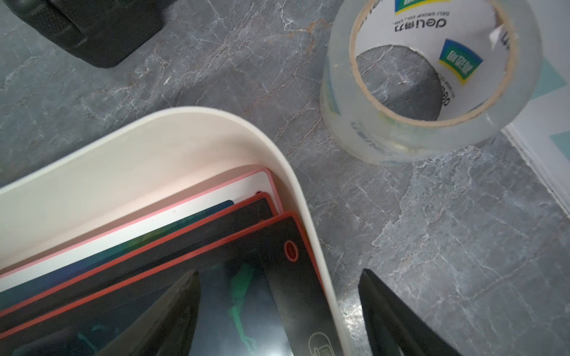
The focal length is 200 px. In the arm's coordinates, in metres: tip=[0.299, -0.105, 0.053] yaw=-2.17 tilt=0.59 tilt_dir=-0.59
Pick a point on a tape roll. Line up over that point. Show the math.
Tape roll: at (478, 39)
Where the gripper would land: (282, 259)
Offset right in the image ≈ 0.109 m
Offset up in the image ≈ 0.123 m
Image right, in the arm's axes = (cos(yaw), sin(yaw)) = (cos(-2.17), sin(-2.17)) = (-0.564, -0.826)
Image up, in the arm's axes = (-sin(yaw), cos(yaw)) = (0.826, -0.564)
Move = offset right · image right + offset up · image up = 0.109 · (-0.564, -0.826) + 0.123 · (0.826, -0.564) = (0.040, -0.159) m
New position = tip + move = (0.299, -0.105) + (0.040, -0.159) = (0.339, -0.264) m
Distance to move = √(0.040² + (-0.159)²) = 0.164 m
Lined up already (within 0.02 m)? 0.164 ≥ 0.02, so no
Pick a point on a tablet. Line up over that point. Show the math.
Tablet: at (244, 214)
Where the gripper would land: (282, 259)
Offset right in the image ≈ -0.024 m
Offset up in the image ≈ 0.030 m
Image right, in the arm's axes = (cos(yaw), sin(yaw)) = (cos(-2.17), sin(-2.17)) = (-0.564, -0.826)
Image up, in the arm's axes = (-sin(yaw), cos(yaw)) = (0.826, -0.564)
Move = offset right · image right + offset up · image up = -0.024 · (-0.564, -0.826) + 0.030 · (0.826, -0.564) = (0.038, 0.003) m
New position = tip + move = (0.299, -0.105) + (0.038, 0.003) = (0.337, -0.102) m
Distance to move = √(0.038² + 0.003²) = 0.038 m
Lined up already (within 0.02 m)? 0.038 ≥ 0.02, so no
